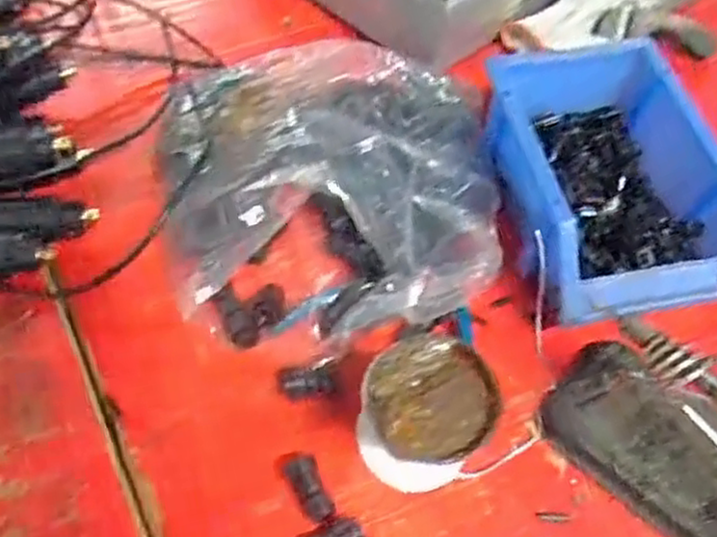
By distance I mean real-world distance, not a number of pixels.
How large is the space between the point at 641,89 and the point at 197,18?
36.6cm

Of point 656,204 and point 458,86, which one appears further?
point 458,86

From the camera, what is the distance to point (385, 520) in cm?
40.0

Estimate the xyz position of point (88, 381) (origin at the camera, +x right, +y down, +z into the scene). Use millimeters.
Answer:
(-162, 68, 425)

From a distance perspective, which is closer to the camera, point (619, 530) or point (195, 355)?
point (619, 530)

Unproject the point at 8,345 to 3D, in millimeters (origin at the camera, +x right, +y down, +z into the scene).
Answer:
(-218, 48, 440)

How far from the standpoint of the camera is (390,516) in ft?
1.318

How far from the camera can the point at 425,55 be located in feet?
1.813

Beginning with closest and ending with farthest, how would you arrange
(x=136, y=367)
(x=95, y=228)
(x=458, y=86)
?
(x=136, y=367) < (x=95, y=228) < (x=458, y=86)

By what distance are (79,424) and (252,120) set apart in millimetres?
209

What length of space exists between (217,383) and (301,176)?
14.1 centimetres

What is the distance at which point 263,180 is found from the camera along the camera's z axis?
0.400m

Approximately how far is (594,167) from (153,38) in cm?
36.8

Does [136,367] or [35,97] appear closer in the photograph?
[136,367]

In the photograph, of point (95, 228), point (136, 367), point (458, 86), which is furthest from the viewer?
point (458, 86)

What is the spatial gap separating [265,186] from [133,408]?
0.158 m

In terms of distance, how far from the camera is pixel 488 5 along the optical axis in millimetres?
543

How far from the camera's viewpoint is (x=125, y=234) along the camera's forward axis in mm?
491

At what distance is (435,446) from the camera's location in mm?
361

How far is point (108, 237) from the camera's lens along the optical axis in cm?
48.7

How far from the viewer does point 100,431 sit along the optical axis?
41.0 cm

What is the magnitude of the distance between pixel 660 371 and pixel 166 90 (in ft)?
1.319

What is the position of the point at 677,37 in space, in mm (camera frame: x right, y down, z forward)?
(267, -194, 607)
